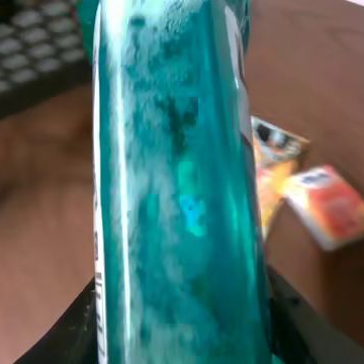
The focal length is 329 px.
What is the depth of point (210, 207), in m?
0.06
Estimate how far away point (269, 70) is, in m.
0.46
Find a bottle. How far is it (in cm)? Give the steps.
Location: (175, 182)
Opposite edges: (95, 184), (254, 179)
Apparent span = √((254 - 95)² + (184 - 179)²) = 159 px
Physical span ≈ 3.4 cm
Depth = focal length · physical span / apparent span = 329 · 3.4 / 159 = 7.0 cm
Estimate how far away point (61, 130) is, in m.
0.42
